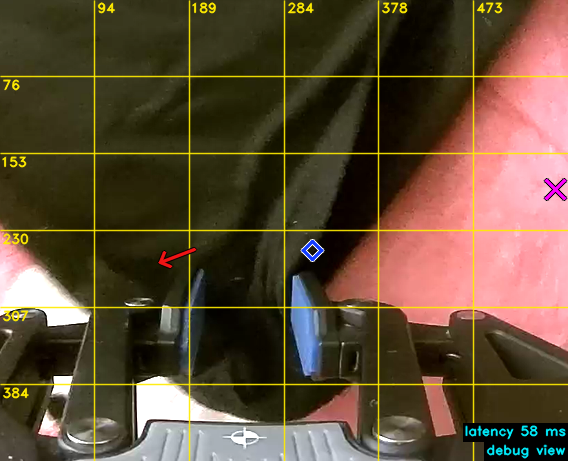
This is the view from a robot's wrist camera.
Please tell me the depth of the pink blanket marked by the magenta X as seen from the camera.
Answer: about 9 in
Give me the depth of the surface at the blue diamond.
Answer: about 7 in
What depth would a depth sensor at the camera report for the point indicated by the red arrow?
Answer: about 7 in
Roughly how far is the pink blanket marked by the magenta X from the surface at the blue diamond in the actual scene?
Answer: about 5 in
